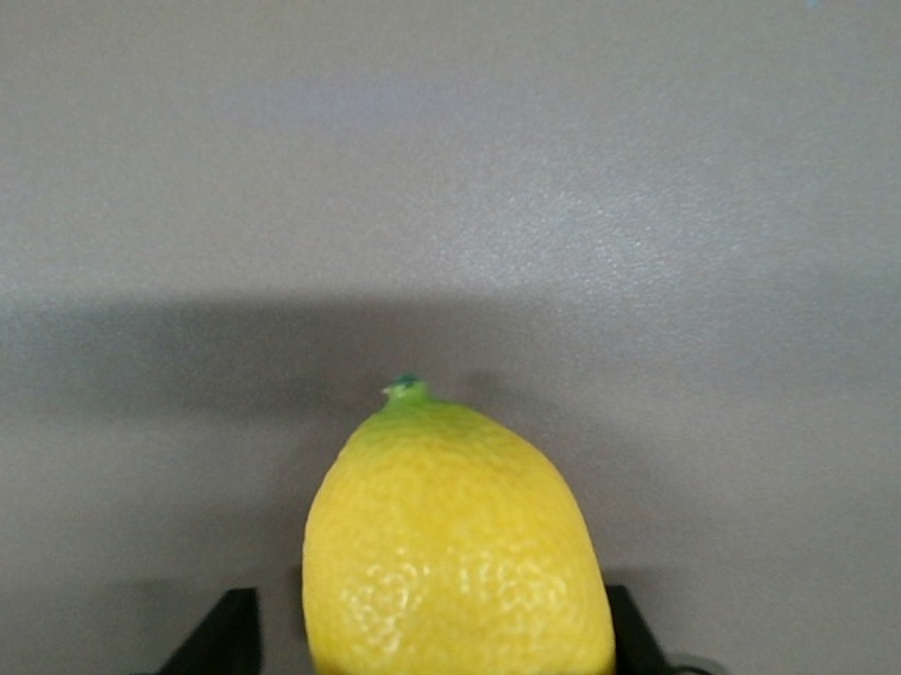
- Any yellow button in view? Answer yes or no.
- no
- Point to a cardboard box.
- I can't answer that: there isn't a cardboard box in the photo.
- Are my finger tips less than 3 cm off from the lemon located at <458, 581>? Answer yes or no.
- no
